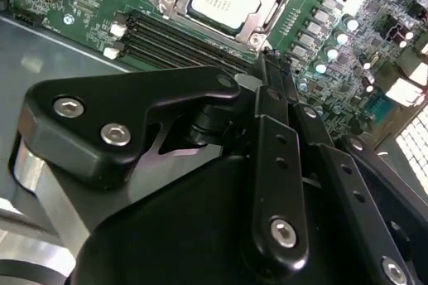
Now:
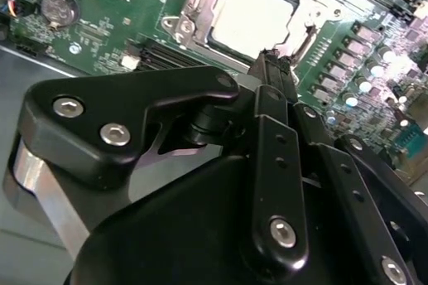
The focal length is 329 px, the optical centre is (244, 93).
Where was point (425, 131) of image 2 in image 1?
[388, 94]
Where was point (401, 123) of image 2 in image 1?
[367, 89]
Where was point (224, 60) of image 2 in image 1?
[204, 29]
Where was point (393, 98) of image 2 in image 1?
[359, 65]
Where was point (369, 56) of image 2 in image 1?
[336, 26]
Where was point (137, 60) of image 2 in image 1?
[123, 27]
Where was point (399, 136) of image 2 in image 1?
[368, 103]
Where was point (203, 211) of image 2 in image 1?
on the gripper
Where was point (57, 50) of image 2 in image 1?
[52, 21]
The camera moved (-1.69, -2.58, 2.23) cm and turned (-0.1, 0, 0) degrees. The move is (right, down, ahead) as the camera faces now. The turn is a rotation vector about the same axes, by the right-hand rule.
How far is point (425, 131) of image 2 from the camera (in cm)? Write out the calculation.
Match in image 1: (388, 94)
Lens distortion: small
Corrected for the turn = (388, 94) rotated by (0.1, 0, 0) degrees = (388, 93)
Shift in y = 93 − 131 = -38 px
Pixels from centre = 93 − 93 = 0 px
Depth = (focal length × move down − pixels from centre × move ahead) / shift = (329 × (-2.58) − 0 × 2.23) / (-38) = (-848.82 − 0) / (-38) = -848.82 / (-38) = 22.3 cm
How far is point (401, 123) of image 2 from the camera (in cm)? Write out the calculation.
Match in image 1: (367, 89)
Lens distortion: small
Corrected for the turn = (367, 89) rotated by (0.1, 0, 0) degrees = (367, 88)
Shift in y = 88 − 123 = -35 px
Pixels from centre = 88 − 93 = -5 px
Depth = (focal length × move down − pixels from centre × move ahead) / shift = (329 × (-2.58) − (-5) × 2.23) / (-35) = (-848.82 − (-11.15)) / (-35) = -837.67 / (-35) = 23.9 cm
